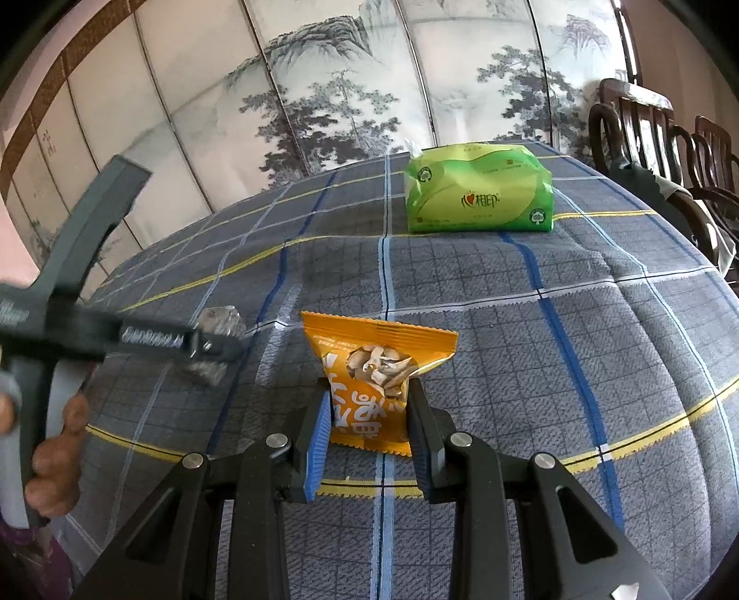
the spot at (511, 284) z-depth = 17 cm.
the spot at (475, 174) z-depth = 20 cm.
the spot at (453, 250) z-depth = 19 cm.
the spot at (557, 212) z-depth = 23 cm.
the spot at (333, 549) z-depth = 9 cm.
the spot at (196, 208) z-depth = 104 cm.
